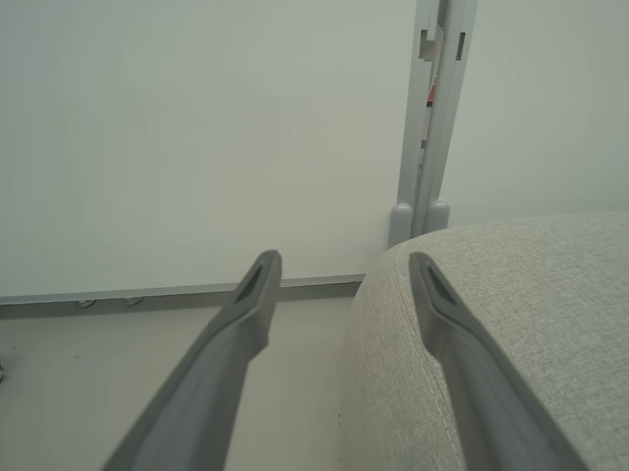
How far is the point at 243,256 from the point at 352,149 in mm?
284

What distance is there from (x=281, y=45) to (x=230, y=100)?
0.344ft

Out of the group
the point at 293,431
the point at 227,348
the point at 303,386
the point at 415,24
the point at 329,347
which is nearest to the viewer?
the point at 227,348

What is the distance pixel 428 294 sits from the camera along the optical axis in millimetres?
89

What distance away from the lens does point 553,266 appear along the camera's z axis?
22.7cm

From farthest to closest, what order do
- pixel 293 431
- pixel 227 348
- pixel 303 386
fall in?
pixel 303 386 > pixel 293 431 > pixel 227 348

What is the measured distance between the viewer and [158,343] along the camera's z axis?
2.063 feet

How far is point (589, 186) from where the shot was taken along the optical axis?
1.845 ft

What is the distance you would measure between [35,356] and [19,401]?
0.096 meters

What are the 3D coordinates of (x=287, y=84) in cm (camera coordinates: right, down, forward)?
(-3.9, -21.6, 46.1)

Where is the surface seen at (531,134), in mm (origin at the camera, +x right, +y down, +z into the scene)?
(359, -168, 508)

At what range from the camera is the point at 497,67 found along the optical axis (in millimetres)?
455

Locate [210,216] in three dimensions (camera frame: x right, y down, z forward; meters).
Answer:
(-0.179, -0.033, 0.567)

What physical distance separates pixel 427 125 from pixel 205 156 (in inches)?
13.96

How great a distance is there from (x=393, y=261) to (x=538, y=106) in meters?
0.410

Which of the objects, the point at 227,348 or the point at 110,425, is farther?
the point at 110,425

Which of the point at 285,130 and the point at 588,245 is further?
the point at 285,130

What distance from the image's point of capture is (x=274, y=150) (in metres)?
0.511

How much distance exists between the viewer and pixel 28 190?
20.71 inches

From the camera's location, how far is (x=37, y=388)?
0.558 meters

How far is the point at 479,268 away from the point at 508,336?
0.065 metres

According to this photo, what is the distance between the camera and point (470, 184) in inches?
21.86

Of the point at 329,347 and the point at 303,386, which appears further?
the point at 329,347
